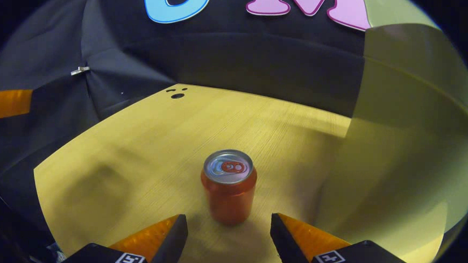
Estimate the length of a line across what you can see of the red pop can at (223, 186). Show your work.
Real size: about 5.5 cm
Endpoints: (201, 182), (253, 192)
Apparent size = sqrt((253 - 201)^2 + (192 - 182)^2) = 53 px
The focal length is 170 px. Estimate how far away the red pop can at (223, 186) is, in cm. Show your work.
Depth = focal length * real size / apparent size = 170 * 5.5 / 53 = 17.6 cm
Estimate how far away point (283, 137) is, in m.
0.39
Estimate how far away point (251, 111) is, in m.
0.49
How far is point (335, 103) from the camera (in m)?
0.44
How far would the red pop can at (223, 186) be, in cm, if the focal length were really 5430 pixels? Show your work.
Depth = focal length * real size / apparent size = 5430 * 5.5 / 53 = 563.5 cm
